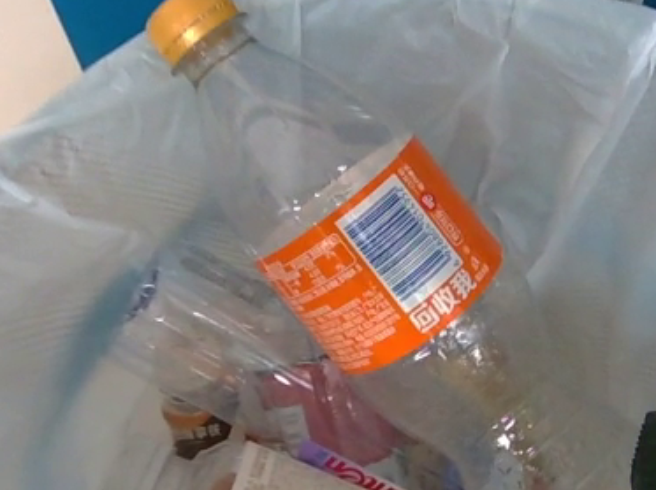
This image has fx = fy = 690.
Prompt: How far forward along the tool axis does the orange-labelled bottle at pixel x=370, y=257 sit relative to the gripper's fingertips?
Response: 10.3 cm forward.

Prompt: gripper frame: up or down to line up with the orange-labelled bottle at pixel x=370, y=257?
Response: Down.

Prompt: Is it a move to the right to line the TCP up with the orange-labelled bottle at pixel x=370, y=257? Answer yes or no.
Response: Yes

